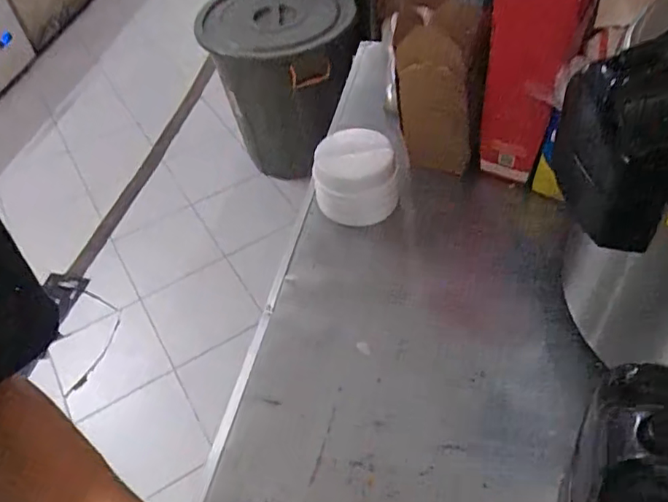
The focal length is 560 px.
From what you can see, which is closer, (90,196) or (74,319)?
(74,319)

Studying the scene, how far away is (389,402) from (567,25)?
50.6cm

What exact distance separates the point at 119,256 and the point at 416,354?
1.48m

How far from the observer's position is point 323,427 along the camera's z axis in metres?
0.66

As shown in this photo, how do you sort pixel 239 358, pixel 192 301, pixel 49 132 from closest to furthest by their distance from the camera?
pixel 239 358 < pixel 192 301 < pixel 49 132

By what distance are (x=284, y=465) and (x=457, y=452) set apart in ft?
0.64

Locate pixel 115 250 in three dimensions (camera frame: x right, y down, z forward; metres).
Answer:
(-0.747, -0.001, 1.928)

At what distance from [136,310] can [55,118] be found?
1.06 m

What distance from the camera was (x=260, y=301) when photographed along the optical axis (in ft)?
5.90

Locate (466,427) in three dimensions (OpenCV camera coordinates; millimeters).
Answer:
(153, 204, 653)

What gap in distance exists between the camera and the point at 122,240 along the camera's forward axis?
194.6 centimetres

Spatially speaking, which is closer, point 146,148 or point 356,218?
point 356,218

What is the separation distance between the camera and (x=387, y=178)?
2.634 ft

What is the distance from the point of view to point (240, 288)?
1.85m

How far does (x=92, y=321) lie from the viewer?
1.71 metres

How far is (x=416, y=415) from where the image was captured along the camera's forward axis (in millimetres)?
663

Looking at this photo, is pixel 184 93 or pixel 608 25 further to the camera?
pixel 184 93

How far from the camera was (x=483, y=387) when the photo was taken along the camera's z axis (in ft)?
2.27

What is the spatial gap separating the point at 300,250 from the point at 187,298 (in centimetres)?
107.8

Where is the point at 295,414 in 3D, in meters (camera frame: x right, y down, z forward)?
(-0.046, 0.198, 0.681)

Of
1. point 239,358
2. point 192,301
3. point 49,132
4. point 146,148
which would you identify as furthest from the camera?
point 49,132

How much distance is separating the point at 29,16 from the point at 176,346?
1.59m

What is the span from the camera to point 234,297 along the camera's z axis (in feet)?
6.01
